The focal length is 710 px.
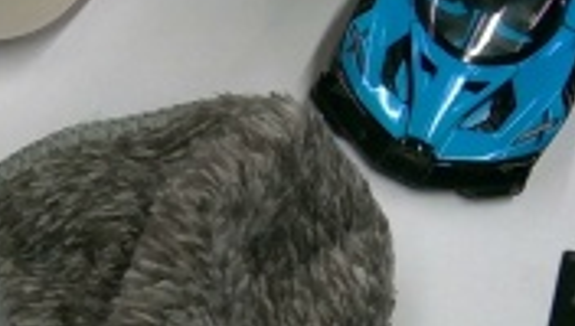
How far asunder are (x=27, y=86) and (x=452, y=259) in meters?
0.131

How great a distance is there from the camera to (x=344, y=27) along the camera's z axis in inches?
9.57

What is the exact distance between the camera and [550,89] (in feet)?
0.706

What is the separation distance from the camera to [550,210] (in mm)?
221

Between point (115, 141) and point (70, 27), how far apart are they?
0.234ft

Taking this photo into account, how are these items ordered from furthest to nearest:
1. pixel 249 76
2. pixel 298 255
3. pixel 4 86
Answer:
1. pixel 249 76
2. pixel 4 86
3. pixel 298 255

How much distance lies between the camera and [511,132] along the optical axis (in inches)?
8.18

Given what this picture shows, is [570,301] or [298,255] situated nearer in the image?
[570,301]

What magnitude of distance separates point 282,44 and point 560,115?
0.084m

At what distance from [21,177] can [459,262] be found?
0.120m

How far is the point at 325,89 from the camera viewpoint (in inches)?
8.54

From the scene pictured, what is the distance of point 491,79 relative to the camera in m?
0.214

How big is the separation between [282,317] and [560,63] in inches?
4.79

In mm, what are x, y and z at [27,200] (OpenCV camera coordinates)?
(-59, 8, 156)

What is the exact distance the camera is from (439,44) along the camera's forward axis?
21.5cm

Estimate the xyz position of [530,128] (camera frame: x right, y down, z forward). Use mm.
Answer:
(65, -9, 209)

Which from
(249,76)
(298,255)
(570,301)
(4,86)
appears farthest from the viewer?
(249,76)

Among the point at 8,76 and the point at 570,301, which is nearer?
the point at 570,301

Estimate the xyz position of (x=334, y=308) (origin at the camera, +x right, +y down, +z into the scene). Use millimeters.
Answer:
(10, 31, 152)

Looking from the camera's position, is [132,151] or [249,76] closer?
[132,151]

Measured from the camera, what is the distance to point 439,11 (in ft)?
0.725

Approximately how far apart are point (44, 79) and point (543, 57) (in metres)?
0.145

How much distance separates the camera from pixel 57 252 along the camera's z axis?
15.0 centimetres
